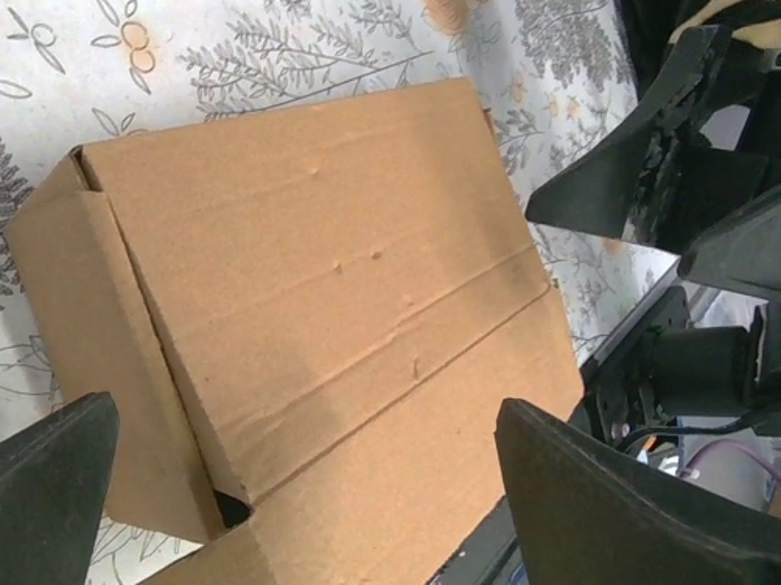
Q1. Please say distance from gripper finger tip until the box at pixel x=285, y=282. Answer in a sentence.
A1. I estimate 0.043 metres.

